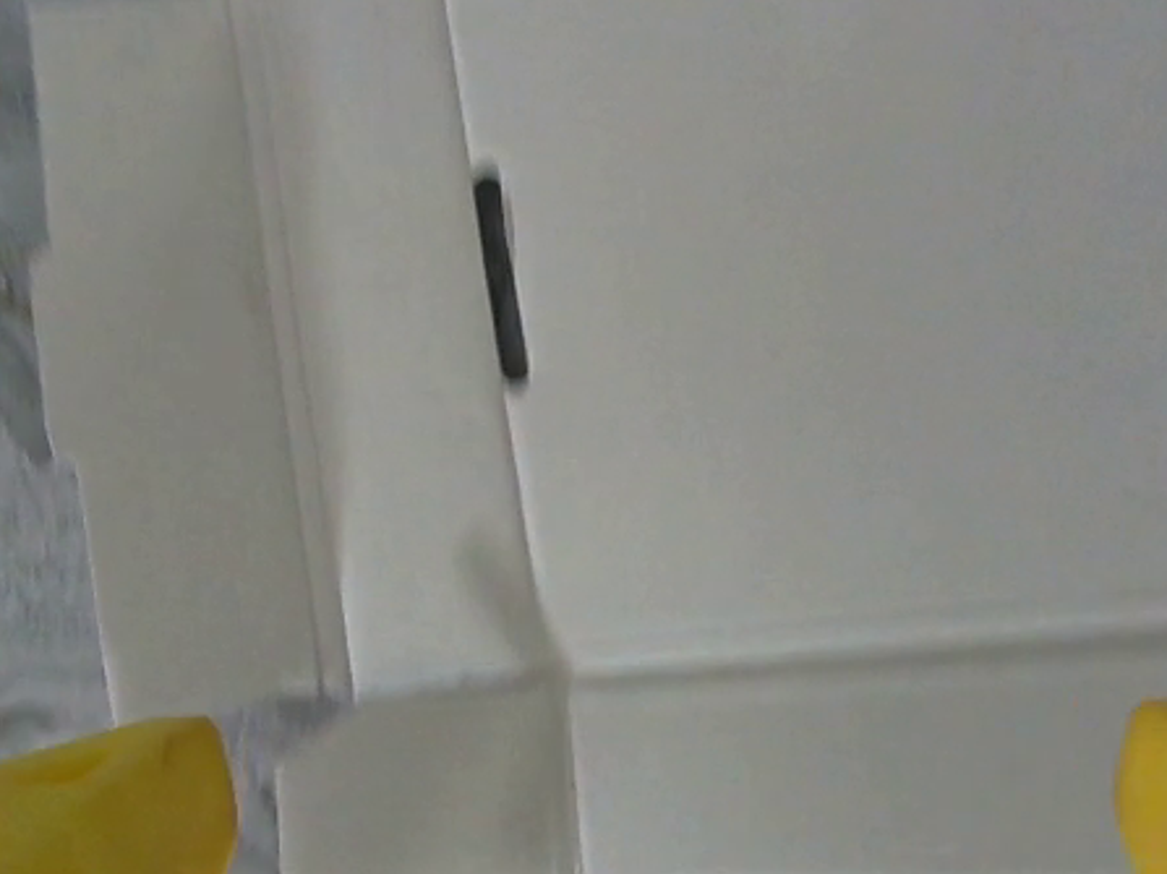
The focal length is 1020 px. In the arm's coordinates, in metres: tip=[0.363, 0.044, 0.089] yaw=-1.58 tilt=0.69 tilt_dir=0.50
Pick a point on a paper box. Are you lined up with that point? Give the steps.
Paper box: pixel (982, 136)
Spot straight below the gripper: (845, 662)
Gap right in the image ≈ 0.025 m
Gap up in the image ≈ 0.080 m
Image right, in the arm's axes = (cos(yaw), sin(yaw)) = (cos(-1.58), sin(-1.58)) = (-0.009, -1.000)
Image up, in the arm's axes = (-sin(yaw), cos(yaw)) = (1.000, -0.009)
Move = gap right × image right + gap up × image up = 0.025 × (-0.009, -1.000) + 0.080 × (1.000, -0.009) = (0.080, -0.026) m
Goal = tip + move = (0.363, 0.044) + (0.080, -0.026) = (0.443, 0.018) m
Distance to move = √(0.080² + (-0.026)²) = 0.084 m
Lined up (within 0.02 m)? 0.084 ≥ 0.02, so no
